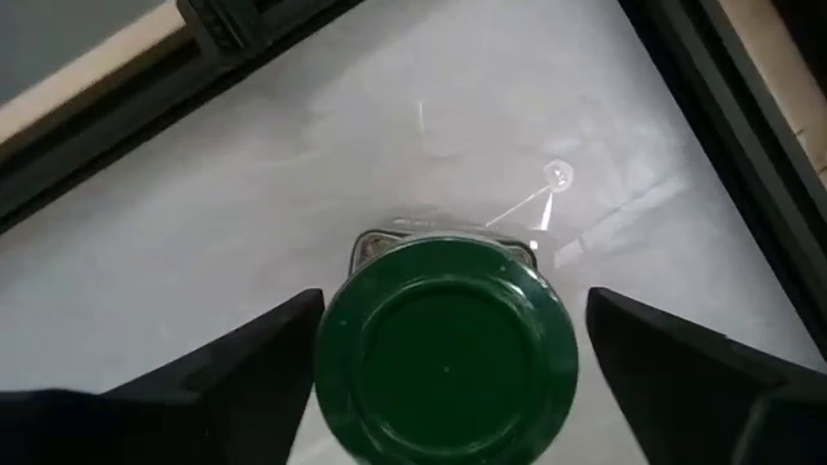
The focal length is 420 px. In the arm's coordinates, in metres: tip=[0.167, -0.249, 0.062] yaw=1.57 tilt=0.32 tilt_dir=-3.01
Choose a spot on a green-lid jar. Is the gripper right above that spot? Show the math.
Green-lid jar: at (445, 349)
Spot straight below the gripper: (461, 305)
Gap right in the image ≈ -0.005 m
Gap up in the image ≈ 0.001 m
Image right, in the arm's axes = (cos(yaw), sin(yaw)) = (cos(1.57), sin(1.57)) = (0.001, 1.000)
Image up, in the arm's axes = (-sin(yaw), cos(yaw)) = (-1.000, 0.001)
Move = gap right * image right + gap up * image up = -0.005 * (0.001, 1.000) + 0.001 * (-1.000, 0.001) = (-0.001, -0.005) m
Target = tip + move = (0.167, -0.249) + (-0.001, -0.005) = (0.166, -0.254) m
Distance to move = sqrt((-0.001)^2 + (-0.005)^2) = 0.005 m
Lined up (within 0.02 m)? 0.005 < 0.02, so yes
